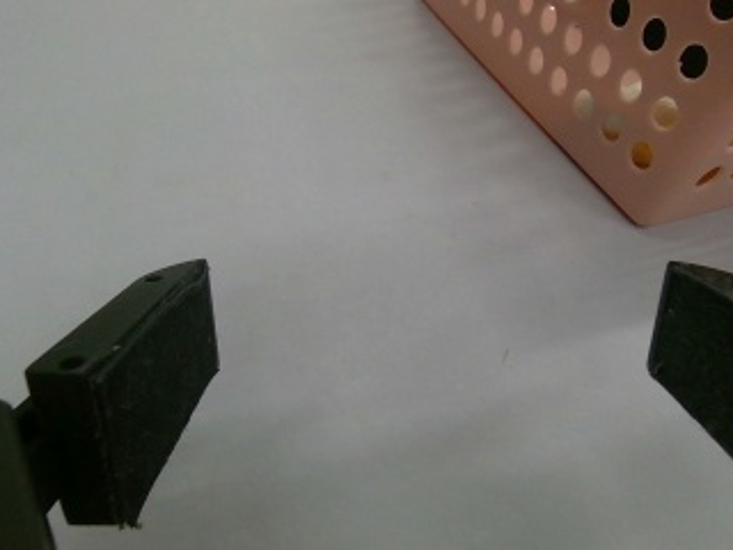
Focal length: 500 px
<question>Please compare point (385,136) and point (587,434) and say which is nearer to the camera.</question>
<answer>In the depth comparison of point (385,136) and point (587,434), the closer one is point (587,434).</answer>
<question>Check whether the distance from the camera to the basket seen at (702,118) exceeds 30 cm.</question>
<answer>No.</answer>
<question>Of point (30,308) and point (635,489), which has the smaller depth?</question>
<answer>Checking point (30,308) against point (635,489), the one with less depth is point (635,489).</answer>
<question>How far from the camera would you say point (1,250) is?</question>
<answer>Point (1,250) lies at roughly 16.6 cm from the camera.</answer>
<question>which is deeper point (360,333) or point (140,161)</question>
<answer>Out of point (360,333) and point (140,161), the one further from the camera is point (140,161).</answer>
